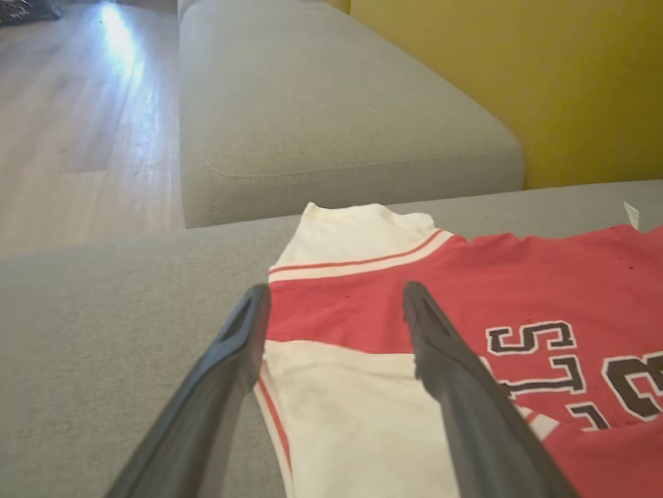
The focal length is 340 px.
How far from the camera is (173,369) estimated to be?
0.203 m

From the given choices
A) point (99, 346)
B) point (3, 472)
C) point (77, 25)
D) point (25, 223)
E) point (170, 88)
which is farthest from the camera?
point (77, 25)

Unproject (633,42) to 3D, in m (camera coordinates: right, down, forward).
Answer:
(0.413, -0.283, 0.446)

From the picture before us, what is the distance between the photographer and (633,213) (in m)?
0.317

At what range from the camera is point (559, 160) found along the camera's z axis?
0.575 meters

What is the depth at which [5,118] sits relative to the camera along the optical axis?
119.6cm

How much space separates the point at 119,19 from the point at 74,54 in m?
0.791

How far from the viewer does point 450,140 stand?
528 millimetres

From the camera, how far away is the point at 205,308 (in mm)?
239

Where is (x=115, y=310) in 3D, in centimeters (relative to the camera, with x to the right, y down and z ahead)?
(-15.3, 4.4, 23.6)

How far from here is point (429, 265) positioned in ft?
0.885

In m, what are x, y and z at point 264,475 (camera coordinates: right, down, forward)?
(-0.034, 0.114, 0.163)

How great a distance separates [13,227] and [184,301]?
88.3 centimetres

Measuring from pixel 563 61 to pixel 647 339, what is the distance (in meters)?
0.494

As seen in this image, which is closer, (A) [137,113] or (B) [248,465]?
(B) [248,465]

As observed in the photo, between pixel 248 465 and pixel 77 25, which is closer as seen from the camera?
pixel 248 465

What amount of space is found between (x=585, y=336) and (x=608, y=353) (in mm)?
17

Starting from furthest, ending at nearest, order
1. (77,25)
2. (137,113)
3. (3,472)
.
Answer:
(77,25) → (137,113) → (3,472)

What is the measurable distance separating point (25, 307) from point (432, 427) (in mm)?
288

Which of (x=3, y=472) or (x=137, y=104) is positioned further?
(x=137, y=104)

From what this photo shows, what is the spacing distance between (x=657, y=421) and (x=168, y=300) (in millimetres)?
314

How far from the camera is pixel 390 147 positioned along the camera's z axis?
19.57 inches

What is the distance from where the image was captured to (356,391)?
18.3 cm
